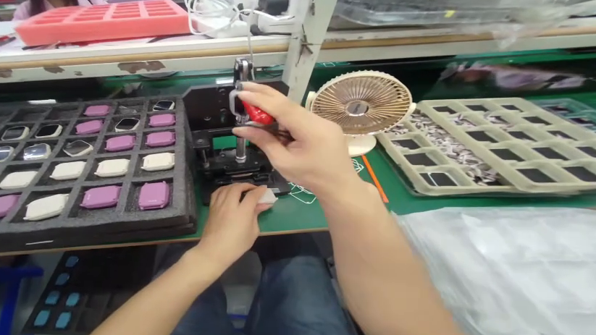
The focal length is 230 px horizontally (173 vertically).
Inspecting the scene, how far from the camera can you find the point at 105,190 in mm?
250

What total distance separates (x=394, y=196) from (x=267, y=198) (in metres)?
0.23

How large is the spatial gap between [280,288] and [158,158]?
453 millimetres

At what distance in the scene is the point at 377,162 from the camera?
55.3 centimetres

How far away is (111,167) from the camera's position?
282 millimetres

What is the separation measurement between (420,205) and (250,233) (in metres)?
0.30

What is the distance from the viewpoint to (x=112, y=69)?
30.8 cm

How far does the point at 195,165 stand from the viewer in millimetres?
375

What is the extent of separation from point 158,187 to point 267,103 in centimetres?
20.3

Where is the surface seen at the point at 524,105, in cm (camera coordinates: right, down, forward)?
(47.0, -19.0, 68.9)

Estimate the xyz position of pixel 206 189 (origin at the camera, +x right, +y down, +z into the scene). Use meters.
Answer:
(-0.165, 0.056, 0.402)

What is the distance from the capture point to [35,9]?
486 millimetres

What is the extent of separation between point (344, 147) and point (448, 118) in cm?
46.5

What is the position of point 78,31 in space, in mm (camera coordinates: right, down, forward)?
(-379, -323, 278)

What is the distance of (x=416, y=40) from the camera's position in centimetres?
47.8

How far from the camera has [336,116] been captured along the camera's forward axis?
19.69 inches

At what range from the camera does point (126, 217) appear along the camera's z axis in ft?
0.75
